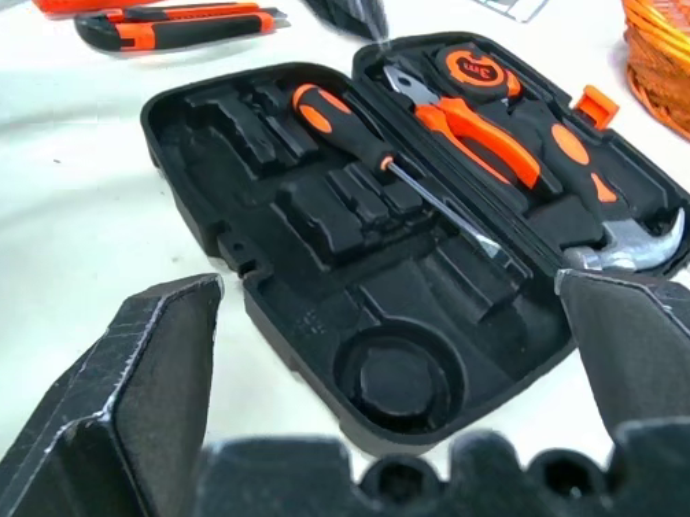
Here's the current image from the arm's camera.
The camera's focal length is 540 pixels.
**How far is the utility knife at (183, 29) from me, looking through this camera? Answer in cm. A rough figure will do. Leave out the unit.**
39

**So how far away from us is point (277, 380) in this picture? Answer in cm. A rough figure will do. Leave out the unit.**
24

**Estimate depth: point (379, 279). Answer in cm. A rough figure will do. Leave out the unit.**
26

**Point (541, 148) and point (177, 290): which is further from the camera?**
point (541, 148)

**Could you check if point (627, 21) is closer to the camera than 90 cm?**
yes

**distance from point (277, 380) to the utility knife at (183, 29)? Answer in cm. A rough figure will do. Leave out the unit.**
28

